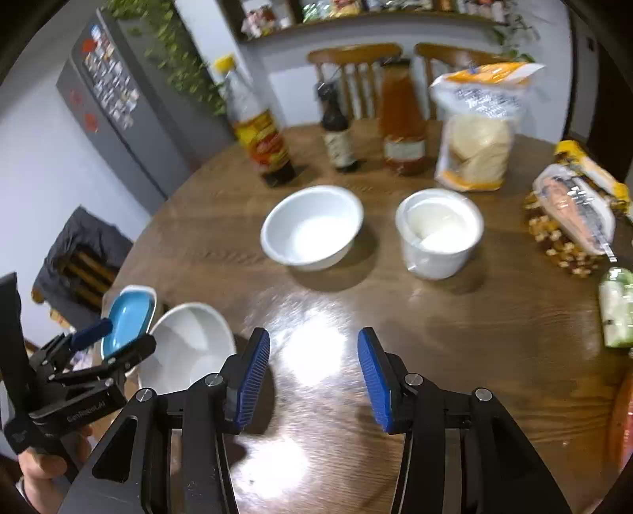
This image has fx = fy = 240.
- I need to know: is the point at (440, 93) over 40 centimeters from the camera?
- No.
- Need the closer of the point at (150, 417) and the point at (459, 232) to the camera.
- The point at (150, 417).
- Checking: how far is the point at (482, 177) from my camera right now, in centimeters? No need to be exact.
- 27 centimeters.
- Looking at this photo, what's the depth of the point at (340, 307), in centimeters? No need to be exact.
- 26 centimeters.
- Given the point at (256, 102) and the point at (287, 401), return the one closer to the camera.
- The point at (287, 401).
